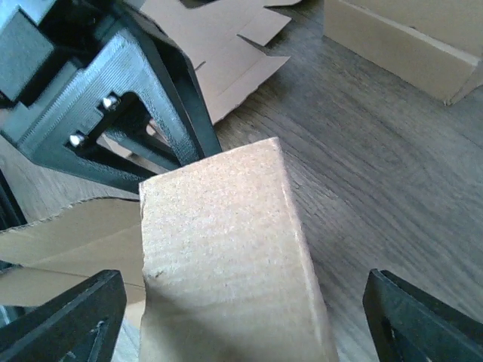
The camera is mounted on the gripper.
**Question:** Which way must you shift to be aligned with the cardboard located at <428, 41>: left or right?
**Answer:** Right.

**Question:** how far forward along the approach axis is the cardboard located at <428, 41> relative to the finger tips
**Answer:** 25.0 cm.

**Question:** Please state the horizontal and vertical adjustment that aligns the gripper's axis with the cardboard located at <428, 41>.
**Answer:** 18.1 cm right, 7.4 cm up.

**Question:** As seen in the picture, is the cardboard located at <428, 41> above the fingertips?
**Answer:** Yes.

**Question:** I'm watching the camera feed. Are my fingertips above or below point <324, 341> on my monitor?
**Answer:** Above.

